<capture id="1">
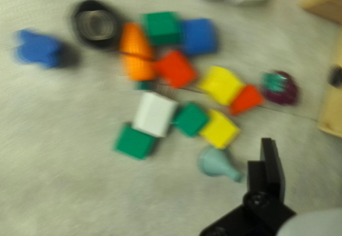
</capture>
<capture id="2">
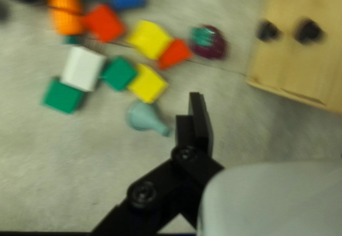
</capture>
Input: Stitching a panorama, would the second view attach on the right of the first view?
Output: Yes.
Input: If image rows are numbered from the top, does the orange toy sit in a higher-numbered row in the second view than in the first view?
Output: No.
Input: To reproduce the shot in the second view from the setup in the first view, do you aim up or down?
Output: Down.
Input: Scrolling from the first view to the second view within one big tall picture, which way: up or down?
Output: Down.
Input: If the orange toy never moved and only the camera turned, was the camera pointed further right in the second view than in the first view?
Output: Yes.
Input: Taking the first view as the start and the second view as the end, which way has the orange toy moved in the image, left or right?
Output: Left.
